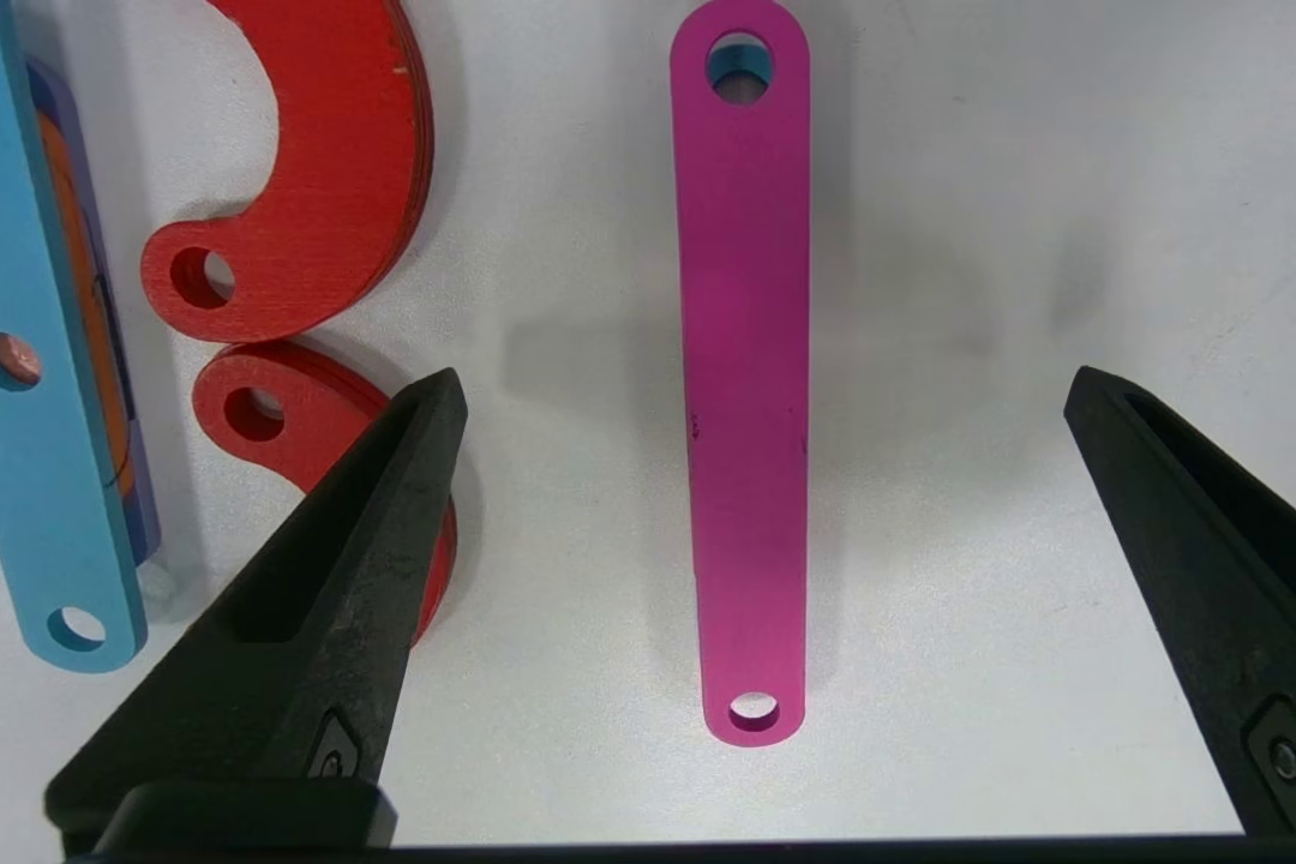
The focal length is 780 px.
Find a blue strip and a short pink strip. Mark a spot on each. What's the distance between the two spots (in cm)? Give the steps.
Blue strip: at (27, 359), depth ≈ 12.4 cm
Short pink strip: at (745, 385), depth ≈ 12.8 cm
Offset in the image plane ≈ 11.6 cm
Depth offset = 12.8 − 12.4 = 0.4 cm
Distance = √(offset in the image plane² + depth offset²) = √(11.6² + 0.4²) = 11.6 cm
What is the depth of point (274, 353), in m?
0.127
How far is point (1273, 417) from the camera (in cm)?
14.1
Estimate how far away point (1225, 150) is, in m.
0.124
